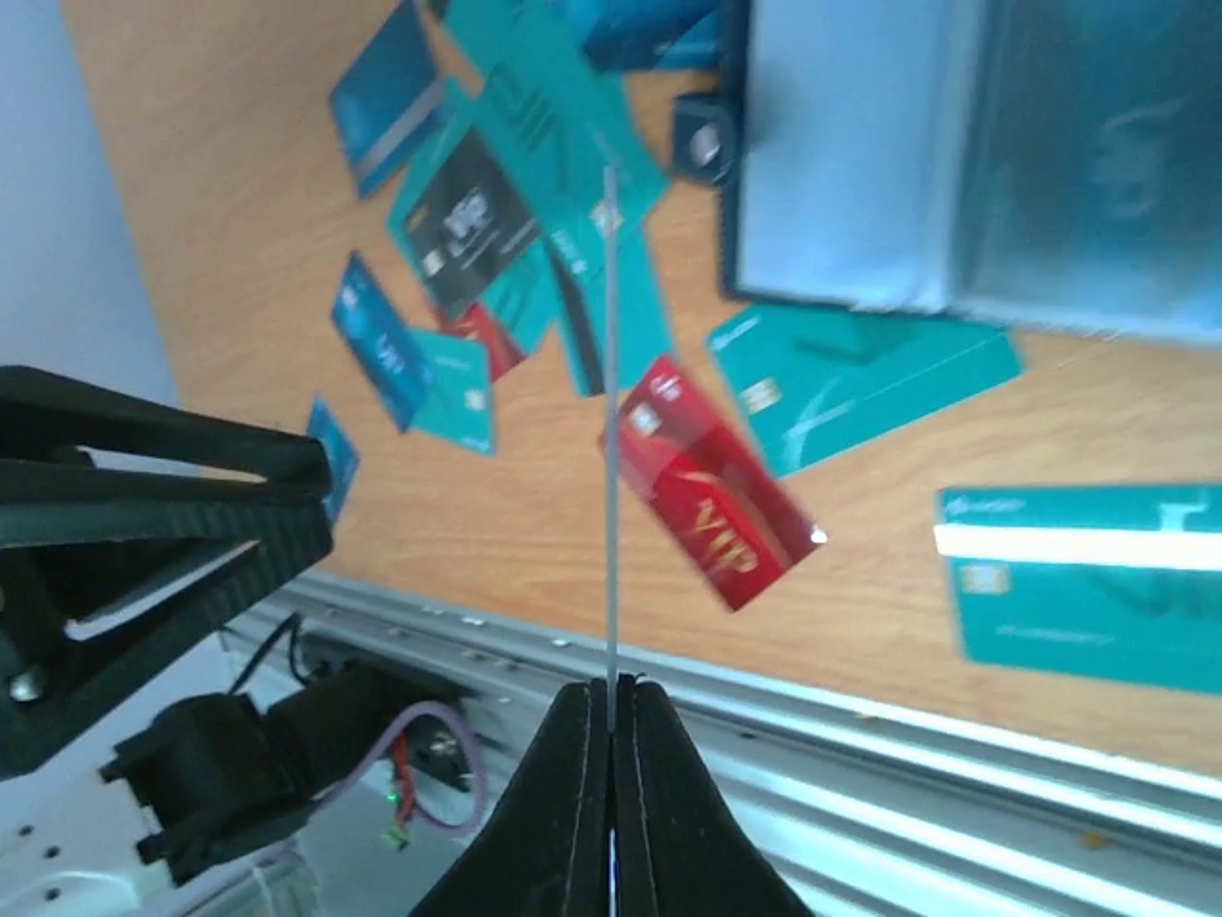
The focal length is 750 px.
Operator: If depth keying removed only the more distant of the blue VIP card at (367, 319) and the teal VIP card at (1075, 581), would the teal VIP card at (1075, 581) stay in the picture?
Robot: yes
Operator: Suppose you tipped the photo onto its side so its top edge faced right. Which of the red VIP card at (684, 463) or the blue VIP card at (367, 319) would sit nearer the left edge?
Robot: the red VIP card
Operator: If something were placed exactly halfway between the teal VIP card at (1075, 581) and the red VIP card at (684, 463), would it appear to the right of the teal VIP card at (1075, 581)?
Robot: no
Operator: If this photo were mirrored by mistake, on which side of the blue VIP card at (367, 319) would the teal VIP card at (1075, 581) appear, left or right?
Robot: left
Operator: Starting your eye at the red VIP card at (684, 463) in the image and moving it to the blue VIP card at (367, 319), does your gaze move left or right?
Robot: left
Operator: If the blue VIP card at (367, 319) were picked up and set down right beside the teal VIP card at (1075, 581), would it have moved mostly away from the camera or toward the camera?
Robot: toward the camera
